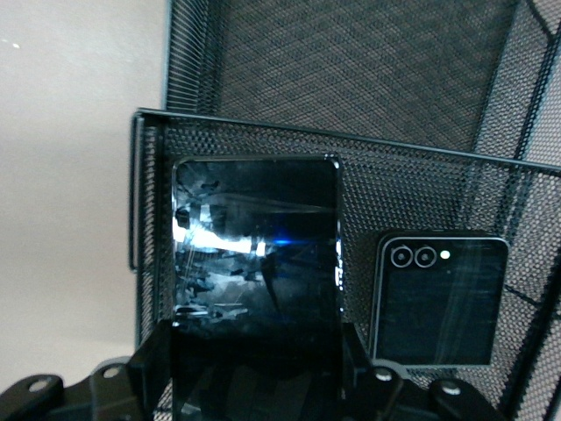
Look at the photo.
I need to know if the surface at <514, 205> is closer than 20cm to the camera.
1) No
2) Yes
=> 1
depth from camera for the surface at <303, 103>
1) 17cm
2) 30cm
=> 2
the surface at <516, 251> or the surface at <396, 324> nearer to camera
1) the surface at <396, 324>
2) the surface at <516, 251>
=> 1
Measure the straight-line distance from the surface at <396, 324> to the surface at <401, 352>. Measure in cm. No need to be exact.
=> 2cm.
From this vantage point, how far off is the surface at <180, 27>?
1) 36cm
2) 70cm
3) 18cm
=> 3
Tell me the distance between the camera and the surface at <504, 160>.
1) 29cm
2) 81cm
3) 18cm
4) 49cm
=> 3
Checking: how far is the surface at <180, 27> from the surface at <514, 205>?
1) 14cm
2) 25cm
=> 2
